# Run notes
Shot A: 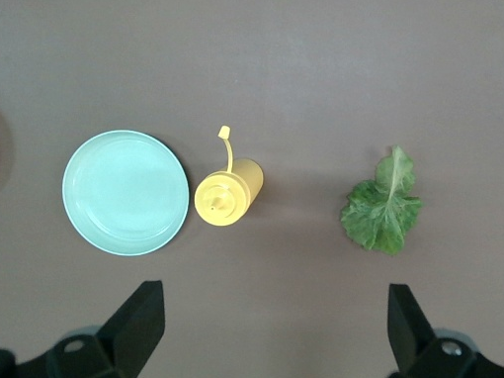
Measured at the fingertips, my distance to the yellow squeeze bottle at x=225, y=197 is 0.29 m.
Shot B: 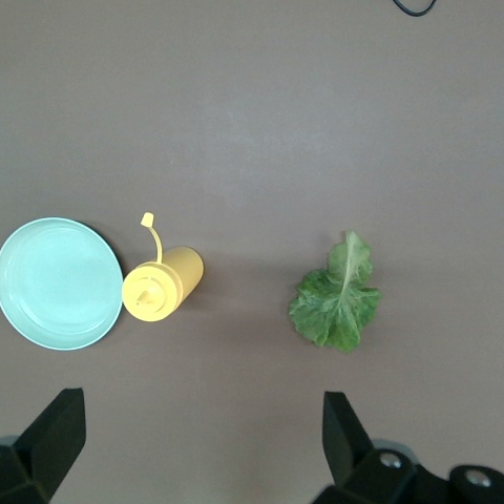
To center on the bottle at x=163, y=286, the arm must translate left.
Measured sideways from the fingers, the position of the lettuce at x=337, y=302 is 0.16 m right.
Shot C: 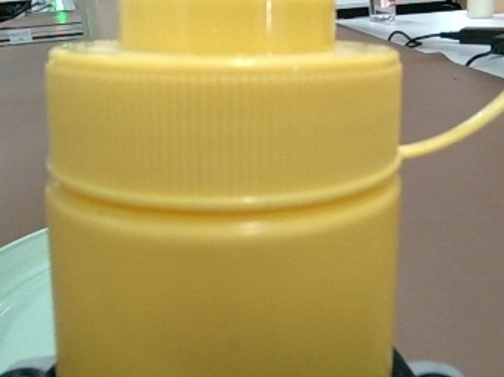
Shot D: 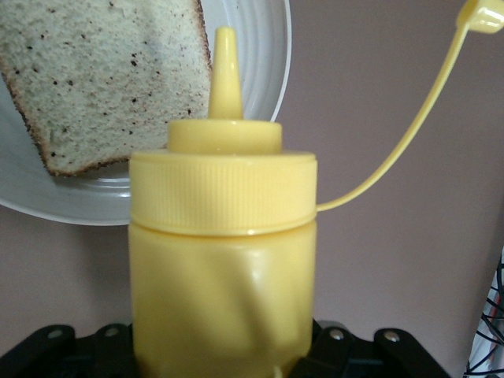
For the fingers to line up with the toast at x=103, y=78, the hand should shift 0.07 m left.
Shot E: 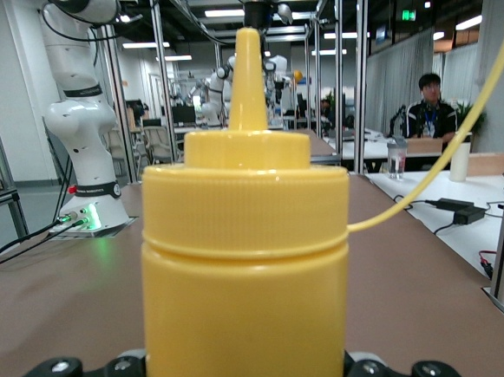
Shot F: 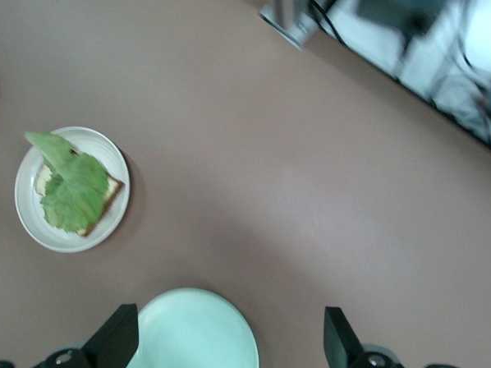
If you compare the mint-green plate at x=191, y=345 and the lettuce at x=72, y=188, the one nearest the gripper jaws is the mint-green plate.
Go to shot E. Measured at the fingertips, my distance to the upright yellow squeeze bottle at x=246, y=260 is 0.10 m.
